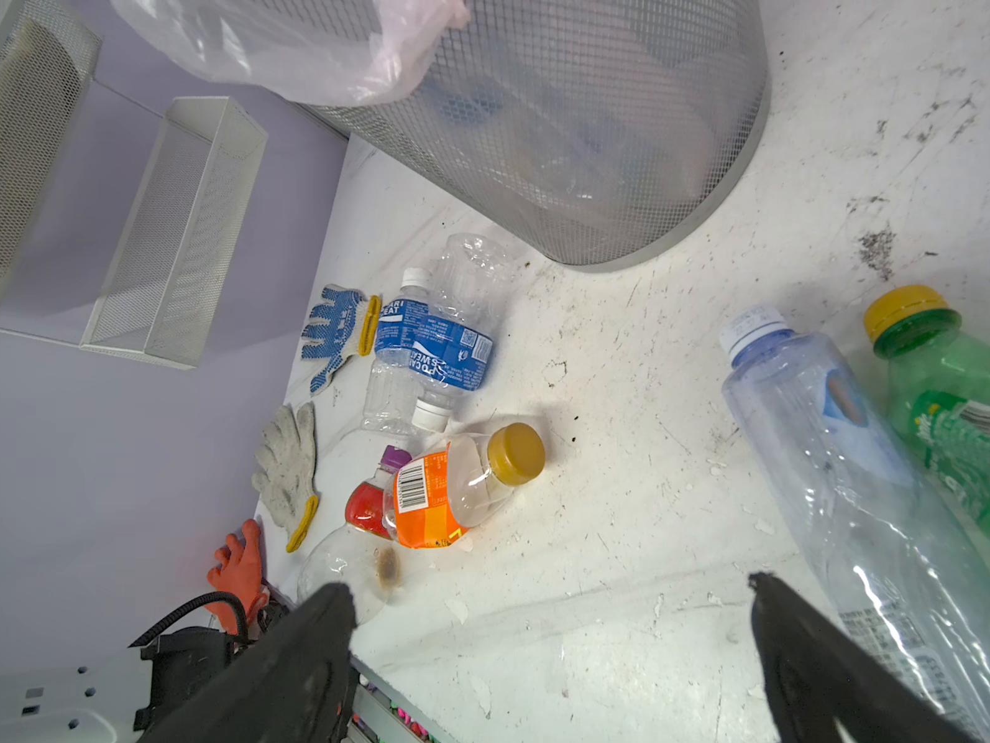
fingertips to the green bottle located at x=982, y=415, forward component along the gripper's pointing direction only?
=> 6.6 centimeters
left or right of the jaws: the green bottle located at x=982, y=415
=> right
